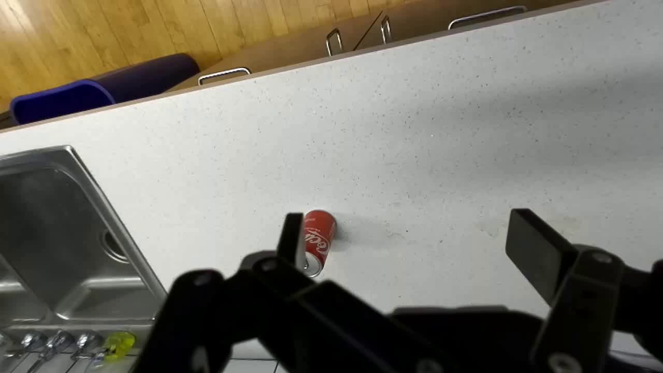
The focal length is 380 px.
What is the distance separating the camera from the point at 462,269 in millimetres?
627

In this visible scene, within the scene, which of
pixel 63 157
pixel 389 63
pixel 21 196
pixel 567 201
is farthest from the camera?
pixel 21 196

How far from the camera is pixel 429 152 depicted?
0.53 m

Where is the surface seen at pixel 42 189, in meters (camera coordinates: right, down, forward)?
(-0.722, 0.019, 0.935)

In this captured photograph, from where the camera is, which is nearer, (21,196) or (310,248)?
(310,248)

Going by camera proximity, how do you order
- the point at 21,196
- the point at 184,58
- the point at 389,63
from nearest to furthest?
the point at 389,63
the point at 21,196
the point at 184,58

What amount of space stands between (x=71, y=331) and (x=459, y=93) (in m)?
1.13

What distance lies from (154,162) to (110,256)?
532 mm

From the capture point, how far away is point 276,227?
0.66 metres

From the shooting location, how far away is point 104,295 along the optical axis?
3.377ft

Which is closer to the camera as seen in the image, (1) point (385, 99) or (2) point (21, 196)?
(1) point (385, 99)

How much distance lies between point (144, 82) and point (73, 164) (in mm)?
585

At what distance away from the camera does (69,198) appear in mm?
930

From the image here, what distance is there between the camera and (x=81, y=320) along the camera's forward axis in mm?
984

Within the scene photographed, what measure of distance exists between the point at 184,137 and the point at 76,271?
701 millimetres

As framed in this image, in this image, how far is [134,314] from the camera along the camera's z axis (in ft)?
3.11

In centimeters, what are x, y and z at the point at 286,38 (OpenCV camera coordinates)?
(-16.2, -48.0, 126.4)

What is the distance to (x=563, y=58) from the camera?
0.44 m

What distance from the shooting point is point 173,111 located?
1.908 feet

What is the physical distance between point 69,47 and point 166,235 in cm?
133.1

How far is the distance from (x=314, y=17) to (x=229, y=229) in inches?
35.82

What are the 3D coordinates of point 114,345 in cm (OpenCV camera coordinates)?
(-53.7, 39.9, 92.2)

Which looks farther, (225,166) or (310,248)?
(225,166)
